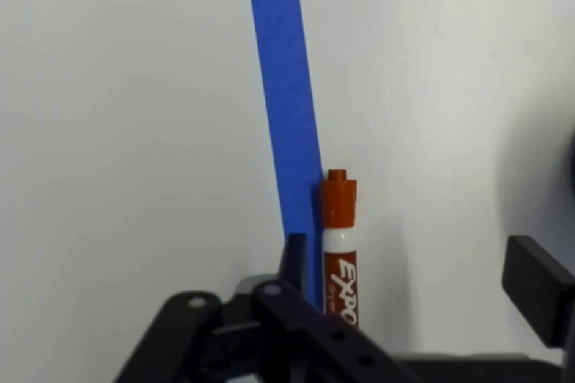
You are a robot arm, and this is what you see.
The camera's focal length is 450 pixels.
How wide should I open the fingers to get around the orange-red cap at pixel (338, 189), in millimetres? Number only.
17
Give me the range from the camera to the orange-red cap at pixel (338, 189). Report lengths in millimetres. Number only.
215
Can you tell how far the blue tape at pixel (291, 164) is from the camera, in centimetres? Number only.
22
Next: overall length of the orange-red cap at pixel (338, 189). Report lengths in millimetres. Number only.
29
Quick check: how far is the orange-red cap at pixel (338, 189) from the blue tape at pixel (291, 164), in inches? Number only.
1
